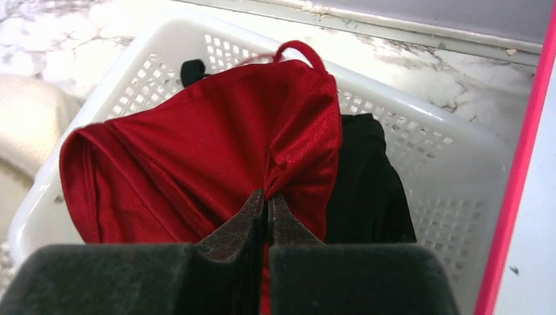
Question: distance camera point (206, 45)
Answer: 28.5 cm

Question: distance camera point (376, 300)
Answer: 3.0 cm

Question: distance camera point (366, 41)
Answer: 37.5 cm

